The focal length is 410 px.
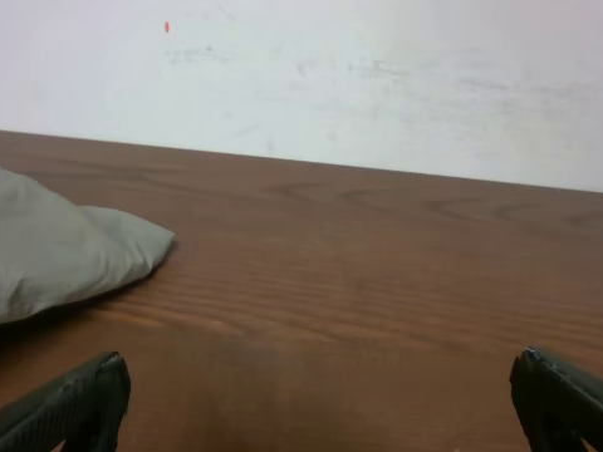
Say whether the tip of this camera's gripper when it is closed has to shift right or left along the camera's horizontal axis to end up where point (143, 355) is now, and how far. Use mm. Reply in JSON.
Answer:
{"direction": "left", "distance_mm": 116}

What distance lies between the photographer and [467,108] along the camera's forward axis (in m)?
0.557

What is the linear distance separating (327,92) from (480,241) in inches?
11.11

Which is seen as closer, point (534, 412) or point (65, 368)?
point (534, 412)

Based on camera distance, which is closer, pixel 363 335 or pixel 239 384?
pixel 239 384

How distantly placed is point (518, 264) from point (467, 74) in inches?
10.46

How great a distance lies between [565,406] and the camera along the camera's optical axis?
7.3cm

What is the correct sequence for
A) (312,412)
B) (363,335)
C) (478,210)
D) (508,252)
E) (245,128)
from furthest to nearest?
(245,128), (478,210), (508,252), (363,335), (312,412)

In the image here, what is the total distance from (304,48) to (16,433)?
0.540m

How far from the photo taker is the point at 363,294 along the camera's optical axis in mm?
370

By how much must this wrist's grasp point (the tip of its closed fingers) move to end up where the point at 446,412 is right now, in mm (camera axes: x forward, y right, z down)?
(177, 95, 94)

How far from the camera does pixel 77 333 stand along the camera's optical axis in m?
0.310

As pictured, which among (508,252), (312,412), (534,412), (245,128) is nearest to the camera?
(534,412)

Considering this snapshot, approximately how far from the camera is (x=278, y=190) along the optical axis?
0.531 m

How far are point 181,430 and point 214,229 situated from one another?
0.227 metres

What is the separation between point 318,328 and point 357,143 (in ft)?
1.108

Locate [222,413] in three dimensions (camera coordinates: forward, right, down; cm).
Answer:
(26.3, -5.0, 12.1)

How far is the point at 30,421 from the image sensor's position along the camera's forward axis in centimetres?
6.7

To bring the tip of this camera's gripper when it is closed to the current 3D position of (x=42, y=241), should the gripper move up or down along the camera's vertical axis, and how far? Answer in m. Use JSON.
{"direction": "up", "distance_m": 0.023}

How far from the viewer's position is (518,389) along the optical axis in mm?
91

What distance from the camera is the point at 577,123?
55.6 centimetres

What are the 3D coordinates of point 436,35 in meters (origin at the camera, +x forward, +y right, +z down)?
(0.513, 0.173, -0.244)

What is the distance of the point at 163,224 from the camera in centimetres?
44.5

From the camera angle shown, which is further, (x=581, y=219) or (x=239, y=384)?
(x=581, y=219)

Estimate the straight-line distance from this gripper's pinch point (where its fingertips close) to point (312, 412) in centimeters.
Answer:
19.4

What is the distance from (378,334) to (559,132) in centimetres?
44.6

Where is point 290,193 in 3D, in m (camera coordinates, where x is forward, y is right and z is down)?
(0.524, -0.013, -0.041)
